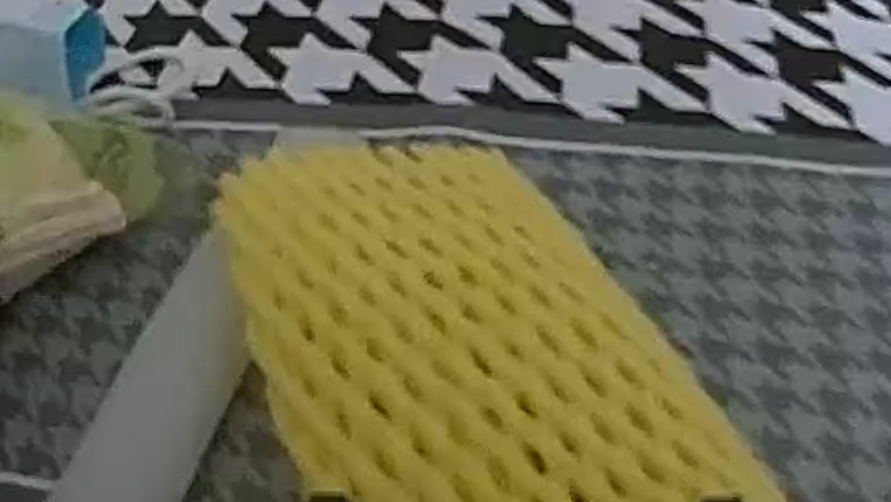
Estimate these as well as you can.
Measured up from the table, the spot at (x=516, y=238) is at 2 cm.
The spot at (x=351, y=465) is 2 cm above the table.
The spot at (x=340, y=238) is 2 cm above the table.
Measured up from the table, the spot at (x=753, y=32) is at 0 cm.
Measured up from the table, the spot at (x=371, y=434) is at 2 cm.
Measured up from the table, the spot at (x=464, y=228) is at 2 cm.
